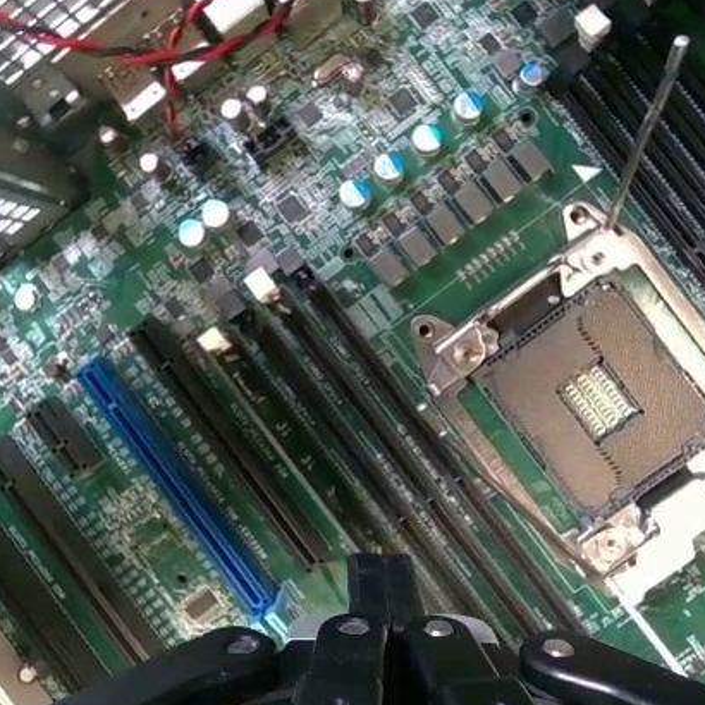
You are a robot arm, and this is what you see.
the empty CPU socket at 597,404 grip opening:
1.9 inches
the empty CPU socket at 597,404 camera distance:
7.9 inches
